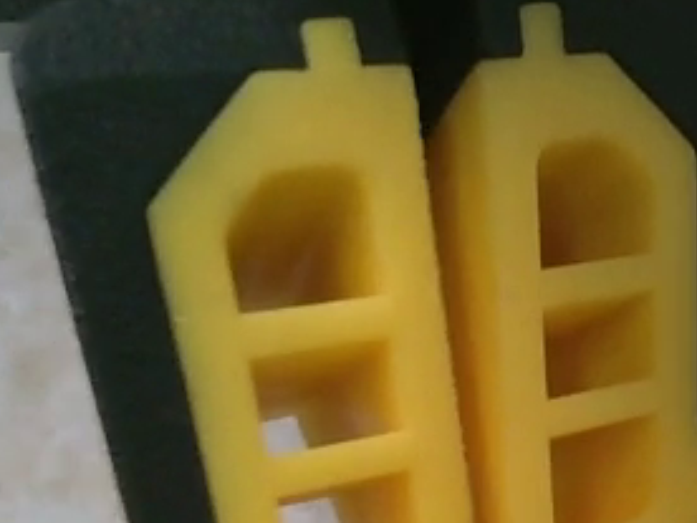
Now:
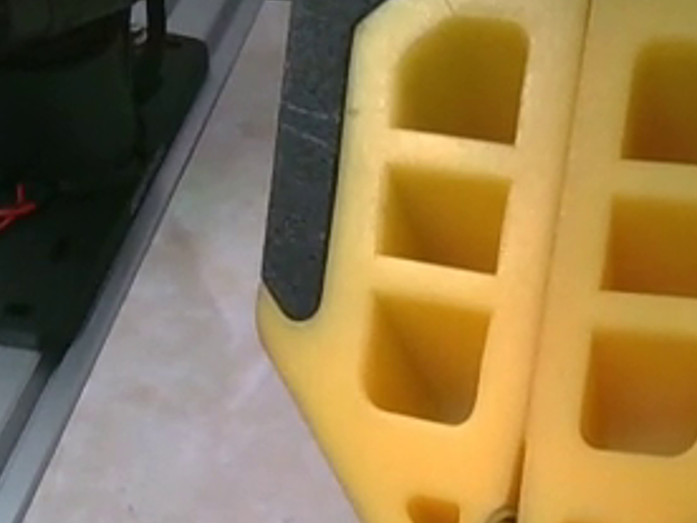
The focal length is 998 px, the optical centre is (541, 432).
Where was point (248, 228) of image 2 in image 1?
out of view
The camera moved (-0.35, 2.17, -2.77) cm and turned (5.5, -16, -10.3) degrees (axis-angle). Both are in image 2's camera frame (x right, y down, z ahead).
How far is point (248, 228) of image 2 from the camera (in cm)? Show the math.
Match in image 1: out of view, so can't triangulate
Depth by eye ≈ 41.6 cm
